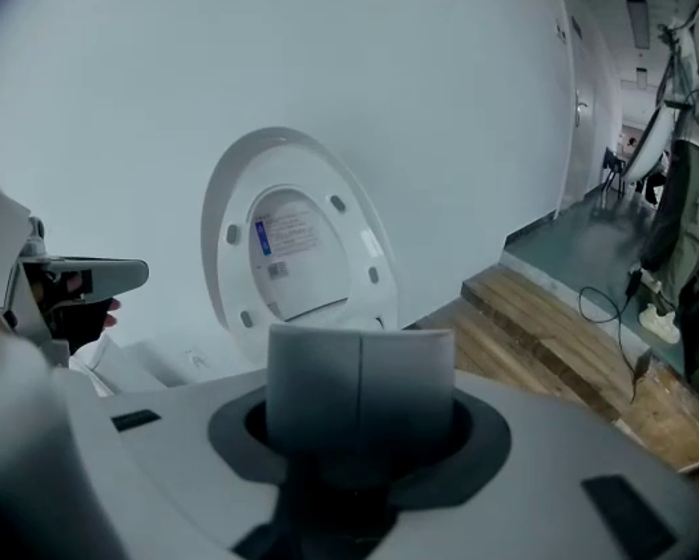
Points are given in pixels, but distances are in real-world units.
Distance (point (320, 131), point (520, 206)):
118.5 cm
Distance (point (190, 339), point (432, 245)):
97.3 cm
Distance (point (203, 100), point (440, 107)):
66.3 cm
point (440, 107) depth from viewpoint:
47.1 cm
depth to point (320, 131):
42.0 cm
